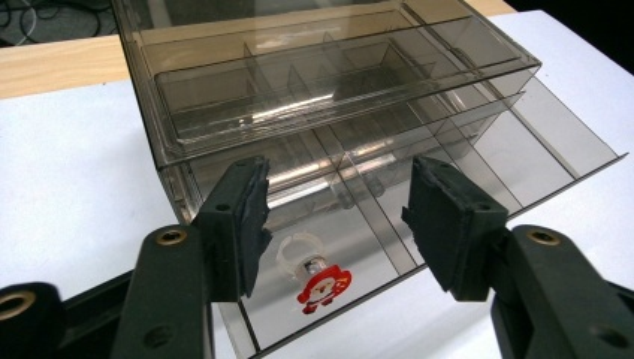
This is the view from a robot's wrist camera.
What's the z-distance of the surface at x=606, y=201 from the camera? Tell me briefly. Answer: The camera is 29.4 cm from the surface at x=606, y=201.
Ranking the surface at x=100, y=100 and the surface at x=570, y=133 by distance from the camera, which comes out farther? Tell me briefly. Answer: It would be the surface at x=100, y=100.
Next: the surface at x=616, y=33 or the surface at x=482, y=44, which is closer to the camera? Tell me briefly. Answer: The surface at x=482, y=44 is closer to the camera.
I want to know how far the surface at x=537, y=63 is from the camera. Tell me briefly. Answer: 20.4 cm or so.
